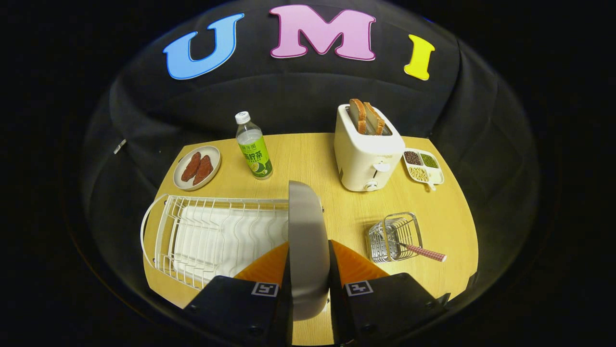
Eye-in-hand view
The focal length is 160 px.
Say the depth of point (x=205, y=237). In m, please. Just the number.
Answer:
0.299
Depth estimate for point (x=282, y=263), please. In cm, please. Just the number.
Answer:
10.0
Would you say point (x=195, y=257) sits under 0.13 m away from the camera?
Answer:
No
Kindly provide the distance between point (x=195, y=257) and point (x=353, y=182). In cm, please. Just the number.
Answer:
45.0
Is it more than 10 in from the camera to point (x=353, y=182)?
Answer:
Yes
